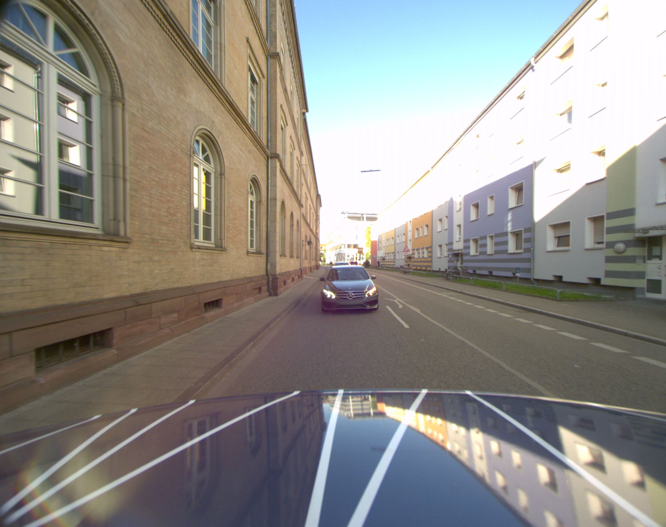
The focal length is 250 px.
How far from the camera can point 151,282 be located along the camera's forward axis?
14.4 ft

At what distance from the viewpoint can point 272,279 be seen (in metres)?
10.5

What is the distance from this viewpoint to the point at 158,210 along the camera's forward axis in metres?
4.57

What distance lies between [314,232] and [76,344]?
3484cm

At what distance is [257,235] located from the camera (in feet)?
31.9

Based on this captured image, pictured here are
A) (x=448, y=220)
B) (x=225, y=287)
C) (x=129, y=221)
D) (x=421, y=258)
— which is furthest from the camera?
(x=421, y=258)

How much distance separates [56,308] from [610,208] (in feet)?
50.4

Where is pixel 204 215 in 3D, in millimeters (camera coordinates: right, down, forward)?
(-3388, -1263, 6675)

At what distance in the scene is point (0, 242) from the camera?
2.50 m

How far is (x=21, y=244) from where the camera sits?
8.64 feet

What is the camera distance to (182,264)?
16.9 feet

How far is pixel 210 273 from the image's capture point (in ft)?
20.5

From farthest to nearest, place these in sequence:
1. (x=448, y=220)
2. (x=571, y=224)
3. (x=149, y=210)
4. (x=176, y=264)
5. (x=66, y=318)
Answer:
(x=448, y=220) → (x=571, y=224) → (x=176, y=264) → (x=149, y=210) → (x=66, y=318)

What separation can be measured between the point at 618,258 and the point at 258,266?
44.1ft

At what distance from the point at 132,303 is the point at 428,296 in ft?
36.9

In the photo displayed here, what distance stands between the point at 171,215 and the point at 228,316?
305 cm

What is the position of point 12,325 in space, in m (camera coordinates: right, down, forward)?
(-3.23, 0.63, 2.60)

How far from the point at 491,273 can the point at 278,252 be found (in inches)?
586

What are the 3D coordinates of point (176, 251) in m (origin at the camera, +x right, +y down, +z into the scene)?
(-3.10, -0.24, 5.00)

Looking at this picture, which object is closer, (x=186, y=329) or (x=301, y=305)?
(x=186, y=329)

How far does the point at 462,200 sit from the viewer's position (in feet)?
70.0

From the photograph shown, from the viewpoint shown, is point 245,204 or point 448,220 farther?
point 448,220

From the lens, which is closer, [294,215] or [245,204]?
[245,204]
